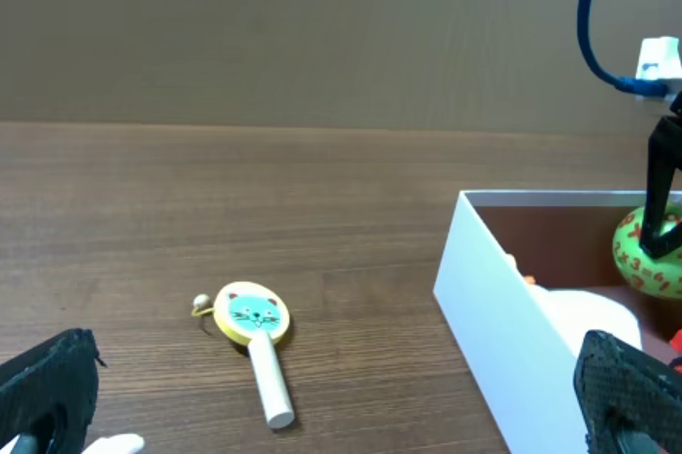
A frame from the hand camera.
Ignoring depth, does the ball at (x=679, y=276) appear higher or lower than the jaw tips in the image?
higher
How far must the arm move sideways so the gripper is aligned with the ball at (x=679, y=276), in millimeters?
right: 221
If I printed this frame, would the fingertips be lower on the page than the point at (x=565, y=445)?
no
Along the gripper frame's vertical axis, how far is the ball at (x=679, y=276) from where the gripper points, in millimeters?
down: 127
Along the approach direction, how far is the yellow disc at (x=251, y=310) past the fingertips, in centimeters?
18.1
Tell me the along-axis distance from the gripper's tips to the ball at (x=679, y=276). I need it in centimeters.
19.1
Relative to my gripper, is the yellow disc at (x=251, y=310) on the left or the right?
left
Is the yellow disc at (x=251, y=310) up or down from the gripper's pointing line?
down
